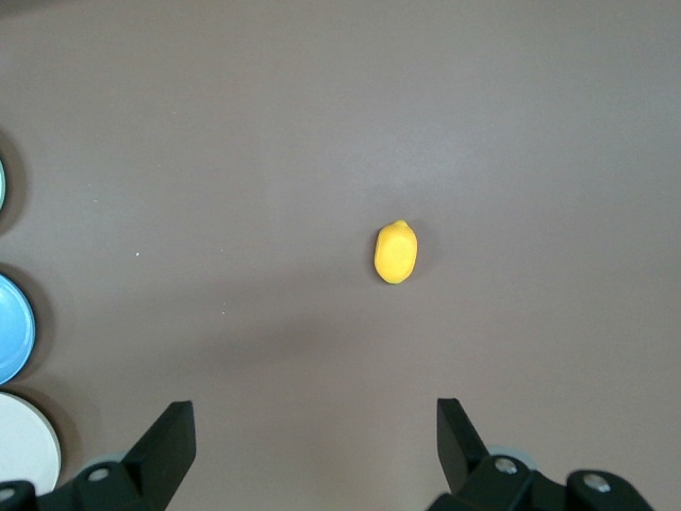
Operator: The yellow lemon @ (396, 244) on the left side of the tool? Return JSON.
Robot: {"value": false}
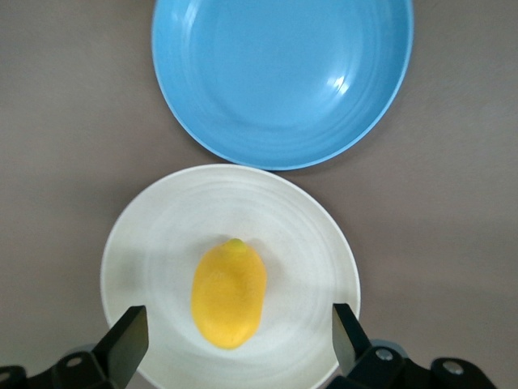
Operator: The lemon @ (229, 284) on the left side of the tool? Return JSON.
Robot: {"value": true}
